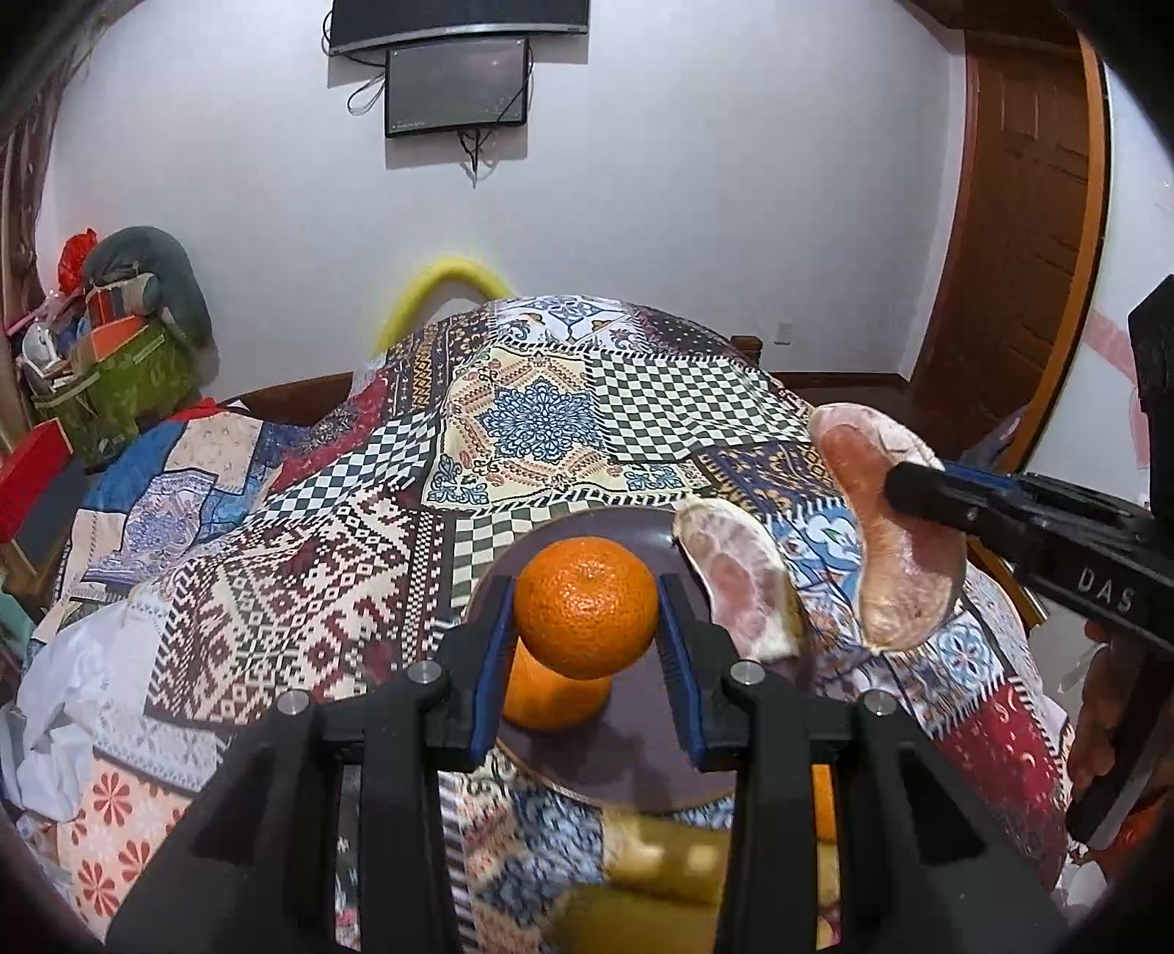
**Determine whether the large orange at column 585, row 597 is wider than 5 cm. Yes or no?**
No.

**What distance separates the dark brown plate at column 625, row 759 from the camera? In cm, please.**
The camera is 18.5 cm from the dark brown plate at column 625, row 759.

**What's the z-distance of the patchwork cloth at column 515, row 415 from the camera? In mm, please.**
Maybe 454 mm.

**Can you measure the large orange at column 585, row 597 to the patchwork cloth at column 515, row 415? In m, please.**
roughly 0.372 m

